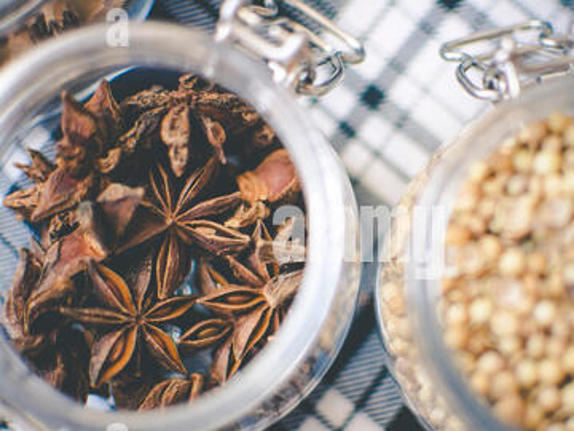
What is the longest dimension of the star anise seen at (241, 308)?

1.2 inches

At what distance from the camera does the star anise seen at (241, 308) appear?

7.0 inches

